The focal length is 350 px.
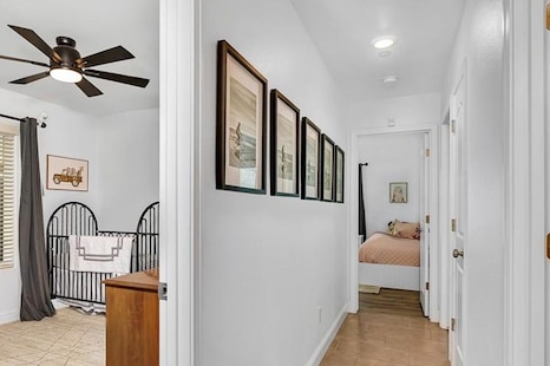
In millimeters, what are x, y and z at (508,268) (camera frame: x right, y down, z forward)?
(794, 297, 1282)

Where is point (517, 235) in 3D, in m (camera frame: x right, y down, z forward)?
(0.80, 0.18, 1.24)

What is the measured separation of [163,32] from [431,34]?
2.26 meters

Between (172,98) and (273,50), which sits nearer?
(172,98)

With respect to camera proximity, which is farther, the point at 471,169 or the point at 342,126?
the point at 342,126

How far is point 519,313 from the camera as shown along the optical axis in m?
1.24

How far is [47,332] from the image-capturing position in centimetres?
325

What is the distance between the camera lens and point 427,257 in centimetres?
418

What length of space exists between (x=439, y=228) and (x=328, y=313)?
162cm

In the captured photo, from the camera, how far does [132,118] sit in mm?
4883

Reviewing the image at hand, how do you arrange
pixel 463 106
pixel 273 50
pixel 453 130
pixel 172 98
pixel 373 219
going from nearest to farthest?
pixel 172 98 < pixel 273 50 < pixel 463 106 < pixel 453 130 < pixel 373 219

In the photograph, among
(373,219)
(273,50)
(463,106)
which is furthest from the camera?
(373,219)

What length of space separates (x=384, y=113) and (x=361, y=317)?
2.37m

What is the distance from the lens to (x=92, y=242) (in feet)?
12.4

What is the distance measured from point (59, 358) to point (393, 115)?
13.6 ft

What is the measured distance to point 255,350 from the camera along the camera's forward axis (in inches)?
64.4

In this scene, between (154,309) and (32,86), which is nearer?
(154,309)

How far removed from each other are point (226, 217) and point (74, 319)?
3346mm

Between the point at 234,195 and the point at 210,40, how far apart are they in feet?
1.99

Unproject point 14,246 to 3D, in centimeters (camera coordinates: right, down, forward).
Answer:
(-295, 71, 370)

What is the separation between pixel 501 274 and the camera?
150 cm

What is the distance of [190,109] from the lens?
1185 mm

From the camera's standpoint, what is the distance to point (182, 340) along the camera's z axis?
3.76ft
